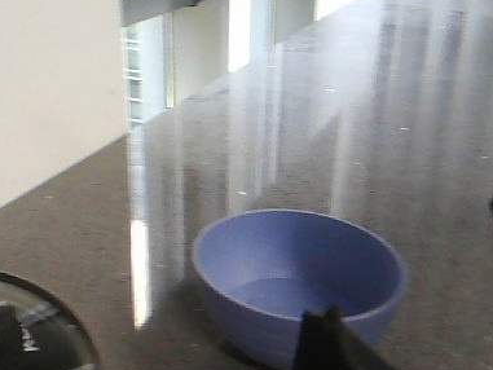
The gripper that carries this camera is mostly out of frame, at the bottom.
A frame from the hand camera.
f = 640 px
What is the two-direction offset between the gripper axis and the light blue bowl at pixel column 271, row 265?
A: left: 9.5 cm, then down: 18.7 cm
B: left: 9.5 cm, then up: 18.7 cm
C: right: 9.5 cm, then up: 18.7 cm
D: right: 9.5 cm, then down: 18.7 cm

D

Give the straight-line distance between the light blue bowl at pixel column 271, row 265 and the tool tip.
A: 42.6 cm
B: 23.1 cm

A

